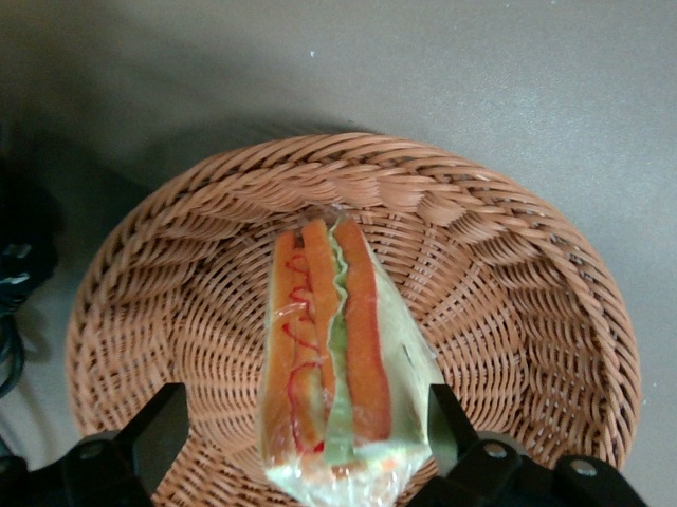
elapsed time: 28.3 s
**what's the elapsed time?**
The elapsed time is 28.3 s.

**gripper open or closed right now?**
It's open

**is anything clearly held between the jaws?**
Nothing clearly gripped

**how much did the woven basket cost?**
Can't tell the price from a photo.

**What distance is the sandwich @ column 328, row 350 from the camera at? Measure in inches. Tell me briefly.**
About 5.5 inches from the camera.

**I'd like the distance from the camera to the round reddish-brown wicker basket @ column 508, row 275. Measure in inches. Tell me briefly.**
Somewhere near 8.5 inches.

